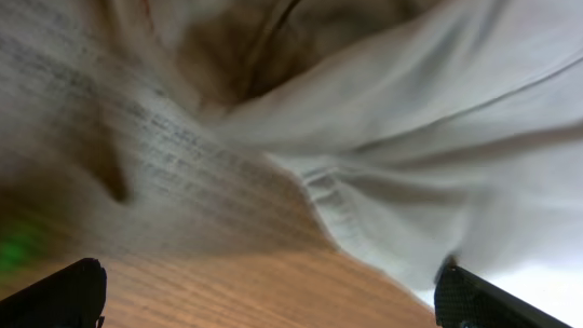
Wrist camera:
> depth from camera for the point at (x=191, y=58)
3.3 inches
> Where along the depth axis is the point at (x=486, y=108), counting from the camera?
4.4 inches
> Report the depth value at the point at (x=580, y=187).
5.4 inches
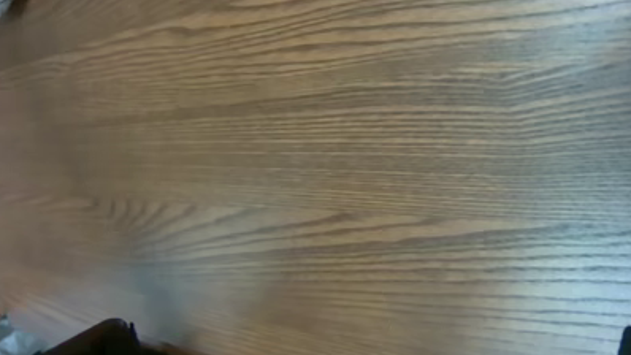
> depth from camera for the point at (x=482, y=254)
12.7 inches
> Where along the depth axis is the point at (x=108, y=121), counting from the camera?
21.3 inches
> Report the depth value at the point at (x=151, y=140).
20.0 inches
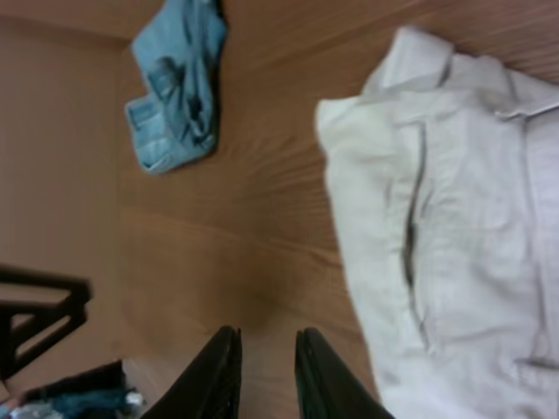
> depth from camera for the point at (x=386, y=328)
10.9 inches
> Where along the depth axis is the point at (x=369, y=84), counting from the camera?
12.2 inches
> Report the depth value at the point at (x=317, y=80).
15.6 inches
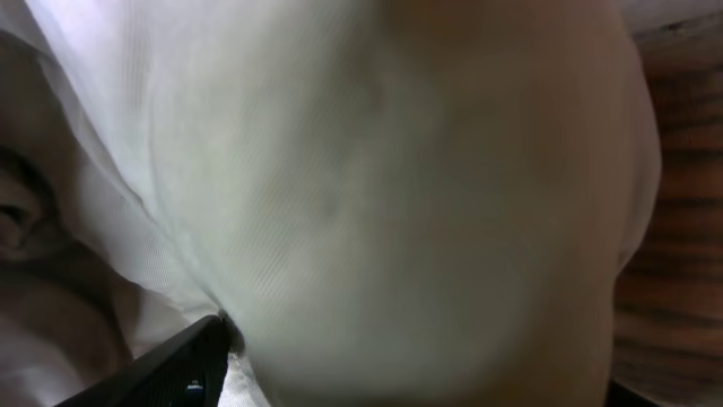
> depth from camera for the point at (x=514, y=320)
2.8 inches
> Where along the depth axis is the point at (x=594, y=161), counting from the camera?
2.9 inches
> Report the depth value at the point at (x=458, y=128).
2.6 inches
